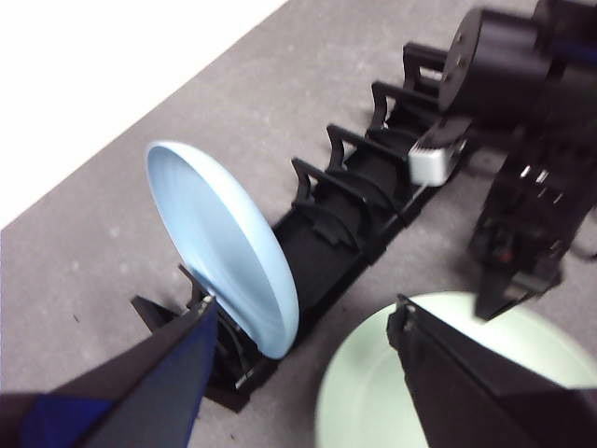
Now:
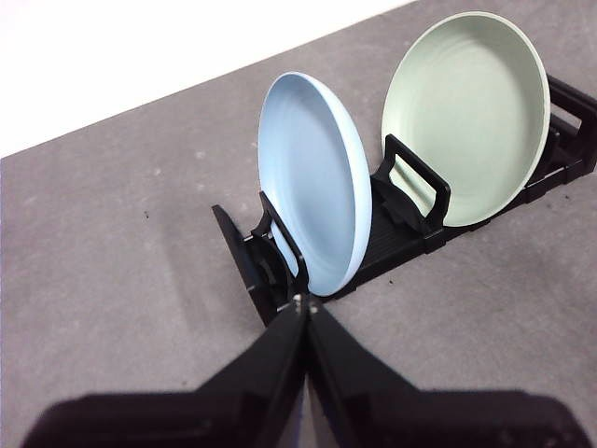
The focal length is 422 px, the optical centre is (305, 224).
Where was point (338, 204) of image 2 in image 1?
[258, 258]
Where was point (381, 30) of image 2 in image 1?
[262, 41]
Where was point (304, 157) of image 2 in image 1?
[211, 215]
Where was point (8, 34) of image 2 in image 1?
out of view
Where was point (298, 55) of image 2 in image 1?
[188, 93]
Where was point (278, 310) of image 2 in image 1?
[237, 384]
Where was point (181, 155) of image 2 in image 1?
[96, 239]
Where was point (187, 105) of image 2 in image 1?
[88, 182]
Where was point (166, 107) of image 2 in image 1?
[68, 191]
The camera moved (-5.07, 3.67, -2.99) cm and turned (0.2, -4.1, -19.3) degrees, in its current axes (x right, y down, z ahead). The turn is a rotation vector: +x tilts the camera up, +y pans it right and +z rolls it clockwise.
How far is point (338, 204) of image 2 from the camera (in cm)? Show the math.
Same point in image 1: (258, 258)
Lens distortion: small
Without the rotation = (258, 258) rotated by (-0.2, 4.1, 19.3) degrees = (279, 247)
Disparity in x = 279 − 338 = -59 px
Pixels from centre = 279 − 305 = -26 px
Depth = (focal length × move right − pixels from centre × move ahead) ÷ disparity = (422 × (-5.07) − (-26) × (-2.99)) ÷ (-59) = (-2139.54 − 77.74) ÷ (-59) = -2217.28 ÷ (-59) = 37.6 cm
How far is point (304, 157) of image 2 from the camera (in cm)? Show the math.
Same point in image 1: (211, 215)
Lens distortion: small
Without the rotation = (211, 215) rotated by (-0.2, 4.1, 19.3) degrees = (250, 191)
Disparity in x = 250 − 304 = -54 px
Pixels from centre = 250 − 305 = -55 px
Depth = (focal length × move right − pixels from centre × move ahead) ÷ disparity = (422 × (-5.07) − (-55) × (-2.99)) ÷ (-54) = (-2139.54 − 164.45) ÷ (-54) = -2303.99 ÷ (-54) = 42.7 cm
